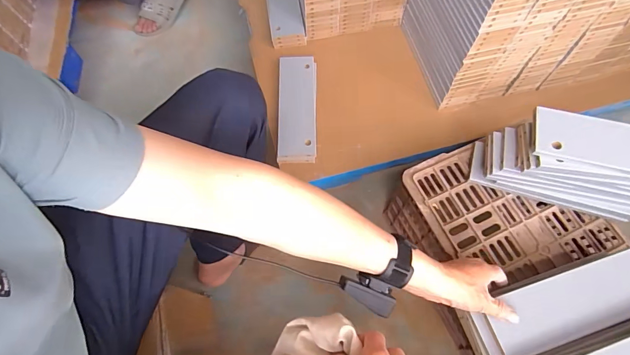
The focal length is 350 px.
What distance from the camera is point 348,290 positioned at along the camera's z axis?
16.60 inches

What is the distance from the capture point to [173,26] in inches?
44.45

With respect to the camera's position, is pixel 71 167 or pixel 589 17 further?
pixel 589 17

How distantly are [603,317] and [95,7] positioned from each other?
1.476 m

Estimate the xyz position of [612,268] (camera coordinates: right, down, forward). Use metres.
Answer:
(0.428, 0.131, 0.486)

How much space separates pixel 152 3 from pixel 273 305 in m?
0.914

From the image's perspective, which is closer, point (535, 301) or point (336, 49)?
point (535, 301)

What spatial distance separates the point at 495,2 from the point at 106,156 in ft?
1.930

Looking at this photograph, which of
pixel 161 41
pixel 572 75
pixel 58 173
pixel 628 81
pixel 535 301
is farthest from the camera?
pixel 161 41

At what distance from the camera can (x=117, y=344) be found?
456 millimetres

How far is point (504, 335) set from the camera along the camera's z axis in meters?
0.465

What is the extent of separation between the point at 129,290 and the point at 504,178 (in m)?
0.581

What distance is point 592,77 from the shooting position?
31.71 inches

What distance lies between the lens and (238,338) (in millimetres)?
754

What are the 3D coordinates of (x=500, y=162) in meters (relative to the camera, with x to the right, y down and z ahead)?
(0.304, -0.024, 0.564)

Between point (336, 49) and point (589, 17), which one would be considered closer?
point (589, 17)

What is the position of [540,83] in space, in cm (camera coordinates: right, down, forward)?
(51.4, -21.5, 78.5)

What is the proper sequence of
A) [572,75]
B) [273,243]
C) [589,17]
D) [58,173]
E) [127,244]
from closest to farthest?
[58,173]
[273,243]
[127,244]
[589,17]
[572,75]

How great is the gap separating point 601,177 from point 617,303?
0.590 feet

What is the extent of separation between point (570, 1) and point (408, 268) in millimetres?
539

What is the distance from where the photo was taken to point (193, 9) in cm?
112.8

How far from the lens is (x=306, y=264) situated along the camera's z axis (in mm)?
795

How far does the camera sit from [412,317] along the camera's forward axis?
74.6 centimetres
